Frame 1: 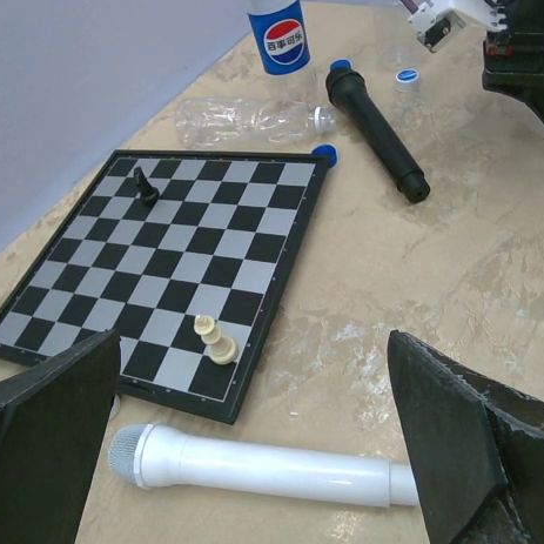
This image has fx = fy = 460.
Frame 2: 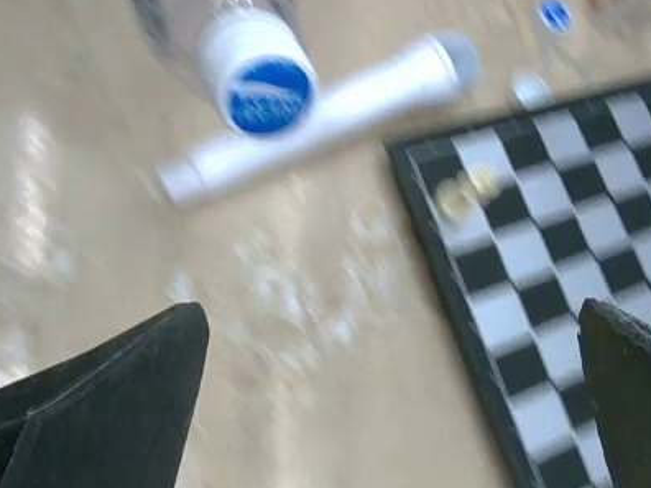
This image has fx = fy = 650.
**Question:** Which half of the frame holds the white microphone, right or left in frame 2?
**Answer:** right

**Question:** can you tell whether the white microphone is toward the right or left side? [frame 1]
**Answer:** left

